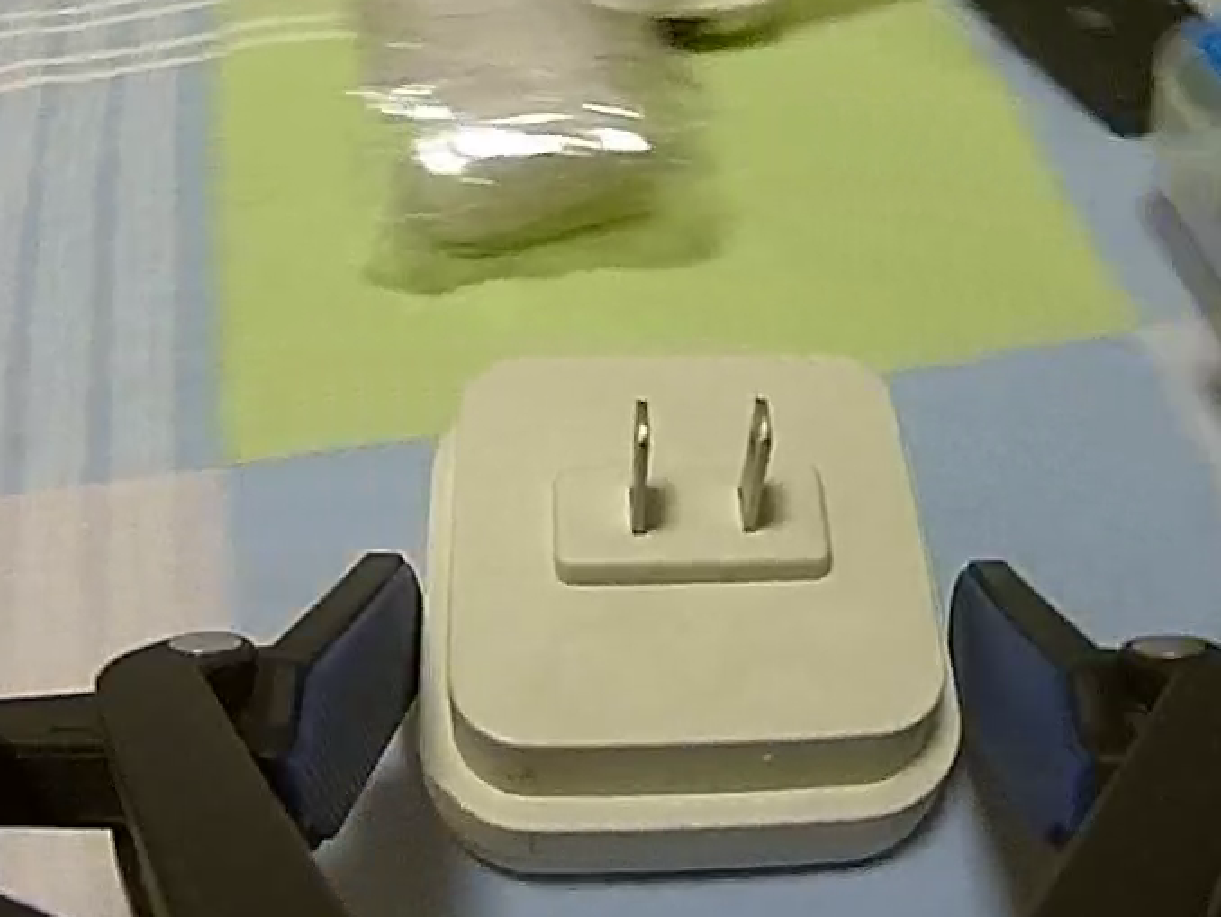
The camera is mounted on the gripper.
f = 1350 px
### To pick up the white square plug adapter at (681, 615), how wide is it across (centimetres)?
It measures about 5.5 centimetres.

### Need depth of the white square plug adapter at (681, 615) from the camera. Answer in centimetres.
It's about 13.6 centimetres away.

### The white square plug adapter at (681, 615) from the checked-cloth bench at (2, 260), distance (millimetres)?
Estimated: 148 millimetres.

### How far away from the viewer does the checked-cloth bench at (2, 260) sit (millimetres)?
Roughly 215 millimetres.

